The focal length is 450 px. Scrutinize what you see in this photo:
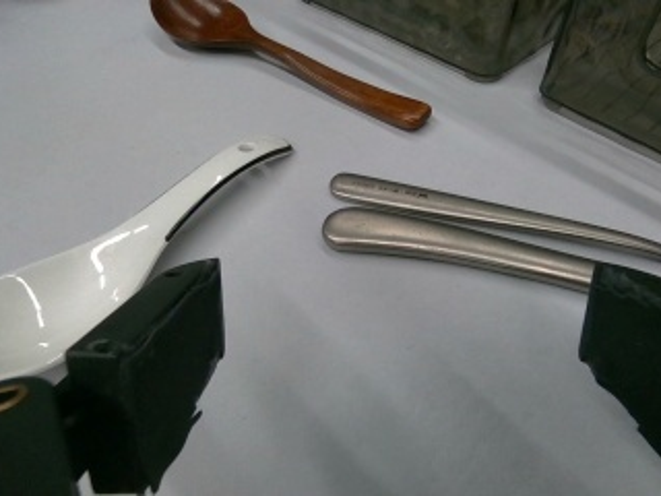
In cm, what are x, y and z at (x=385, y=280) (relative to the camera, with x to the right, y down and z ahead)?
(1.8, 1.1, 14.7)

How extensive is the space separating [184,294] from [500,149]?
0.149 m

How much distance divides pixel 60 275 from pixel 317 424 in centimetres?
9.4

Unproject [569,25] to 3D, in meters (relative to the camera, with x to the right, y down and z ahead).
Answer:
(0.094, -0.087, 0.170)

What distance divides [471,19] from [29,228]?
0.665ft

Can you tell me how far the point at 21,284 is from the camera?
142 millimetres

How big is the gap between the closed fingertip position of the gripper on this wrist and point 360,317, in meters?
0.032

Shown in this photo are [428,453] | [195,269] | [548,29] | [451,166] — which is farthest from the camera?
[548,29]

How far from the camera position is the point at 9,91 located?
24.0 cm

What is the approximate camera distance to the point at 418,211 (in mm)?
162

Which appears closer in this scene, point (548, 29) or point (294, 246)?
point (294, 246)

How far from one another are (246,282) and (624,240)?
12.7 centimetres

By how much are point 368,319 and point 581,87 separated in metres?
0.133

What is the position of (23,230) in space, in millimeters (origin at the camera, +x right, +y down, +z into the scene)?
(-117, -7, 177)

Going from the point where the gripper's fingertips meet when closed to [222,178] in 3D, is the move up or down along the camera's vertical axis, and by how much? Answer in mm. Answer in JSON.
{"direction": "up", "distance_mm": 34}

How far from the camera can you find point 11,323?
134 millimetres

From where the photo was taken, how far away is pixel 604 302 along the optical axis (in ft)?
0.271

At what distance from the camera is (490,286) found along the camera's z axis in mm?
142

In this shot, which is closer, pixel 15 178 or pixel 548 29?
pixel 15 178

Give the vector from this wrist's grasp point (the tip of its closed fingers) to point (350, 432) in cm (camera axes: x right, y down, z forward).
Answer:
(-1.0, 4.1, 0.7)

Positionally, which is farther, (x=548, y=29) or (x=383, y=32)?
(x=383, y=32)

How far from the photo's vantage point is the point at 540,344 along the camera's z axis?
0.128m

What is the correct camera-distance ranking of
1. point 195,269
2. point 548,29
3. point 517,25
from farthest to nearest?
point 548,29, point 517,25, point 195,269

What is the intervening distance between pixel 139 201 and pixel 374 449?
129 millimetres

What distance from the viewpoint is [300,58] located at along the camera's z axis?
22.1 centimetres

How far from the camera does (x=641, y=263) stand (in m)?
0.142

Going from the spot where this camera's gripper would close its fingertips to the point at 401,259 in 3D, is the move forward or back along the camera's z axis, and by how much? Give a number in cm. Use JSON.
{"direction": "forward", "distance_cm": 4.0}
